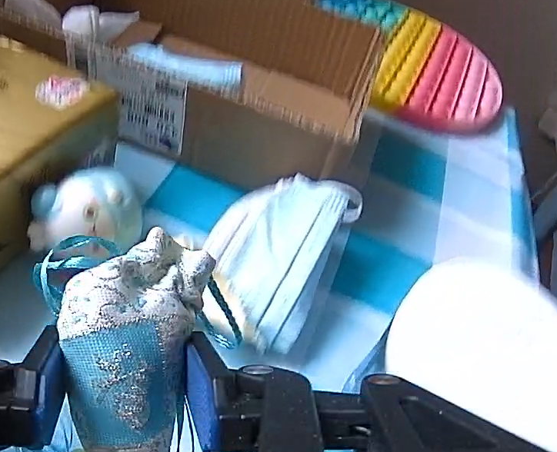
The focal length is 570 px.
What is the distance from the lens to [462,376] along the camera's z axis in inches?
7.89

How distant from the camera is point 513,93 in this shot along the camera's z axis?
117.2cm

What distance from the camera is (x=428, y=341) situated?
0.21m

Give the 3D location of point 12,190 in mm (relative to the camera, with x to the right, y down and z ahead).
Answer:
(-114, -15, 229)

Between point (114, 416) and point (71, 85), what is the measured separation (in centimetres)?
20.2

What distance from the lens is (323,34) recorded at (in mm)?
389

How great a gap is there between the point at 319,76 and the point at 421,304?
23.5 centimetres

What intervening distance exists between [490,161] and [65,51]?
0.33m

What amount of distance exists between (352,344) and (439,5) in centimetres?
100.4

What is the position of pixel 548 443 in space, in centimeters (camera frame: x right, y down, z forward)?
(10.7, 8.0, 18.9)

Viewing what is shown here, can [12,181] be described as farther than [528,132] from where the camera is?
No

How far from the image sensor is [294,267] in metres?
0.27

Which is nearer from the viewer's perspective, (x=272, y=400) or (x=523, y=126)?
(x=272, y=400)

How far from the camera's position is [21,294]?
25.0cm

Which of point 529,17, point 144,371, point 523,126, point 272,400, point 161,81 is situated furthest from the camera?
point 523,126

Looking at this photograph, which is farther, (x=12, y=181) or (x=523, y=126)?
(x=523, y=126)

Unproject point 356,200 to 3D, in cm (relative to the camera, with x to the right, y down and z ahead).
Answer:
(4.1, -1.3, 29.9)

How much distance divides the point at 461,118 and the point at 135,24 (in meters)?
0.27

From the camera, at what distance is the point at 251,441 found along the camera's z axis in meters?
0.10

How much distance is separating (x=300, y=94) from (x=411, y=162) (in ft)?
0.31

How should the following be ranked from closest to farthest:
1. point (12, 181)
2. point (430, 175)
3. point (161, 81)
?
point (12, 181) → point (161, 81) → point (430, 175)

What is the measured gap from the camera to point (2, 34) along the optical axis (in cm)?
29.9

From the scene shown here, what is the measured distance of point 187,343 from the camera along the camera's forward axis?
124 millimetres
